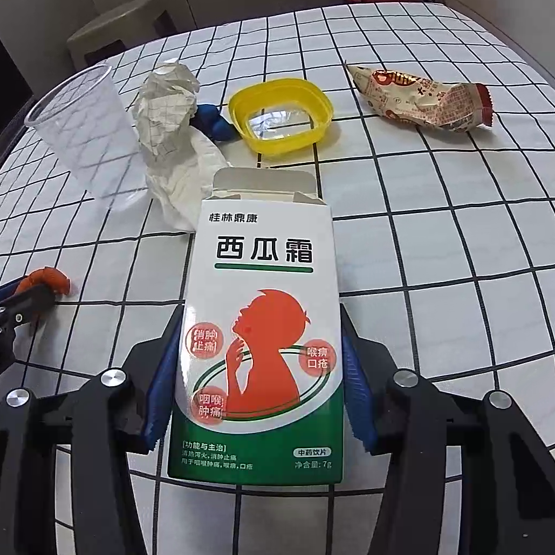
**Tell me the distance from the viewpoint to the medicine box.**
Depth: 95 mm.

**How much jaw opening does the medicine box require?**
Close to 49 mm.

